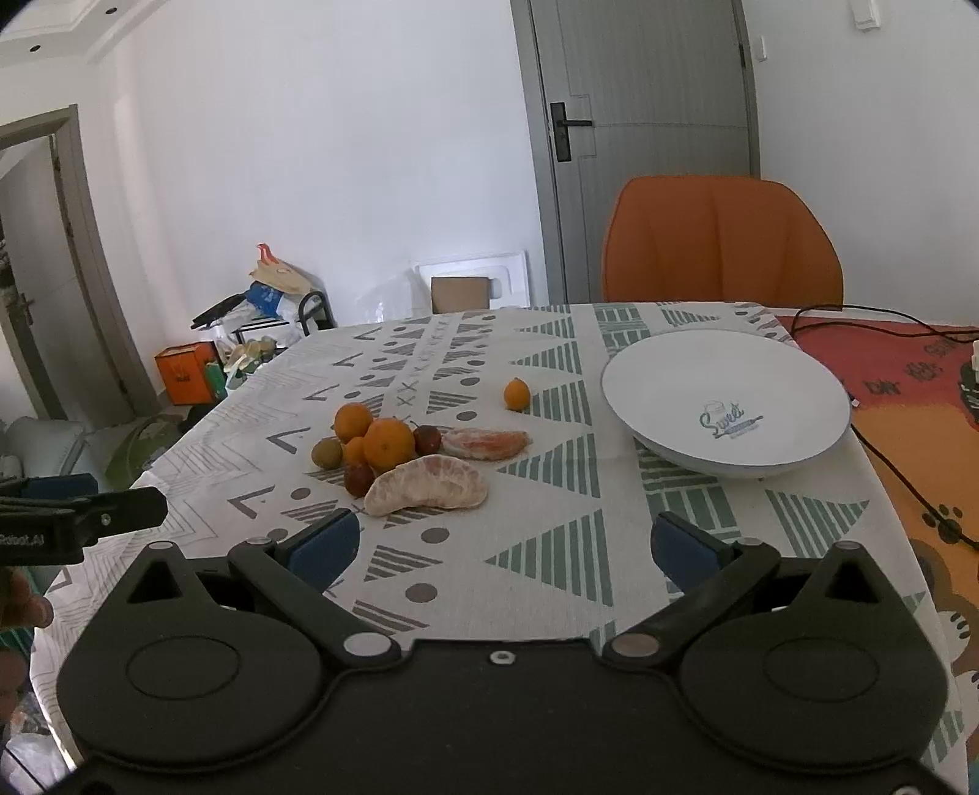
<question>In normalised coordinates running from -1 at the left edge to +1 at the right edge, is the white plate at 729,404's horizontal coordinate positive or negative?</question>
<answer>Positive</answer>
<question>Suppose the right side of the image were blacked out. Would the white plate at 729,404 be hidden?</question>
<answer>Yes</answer>
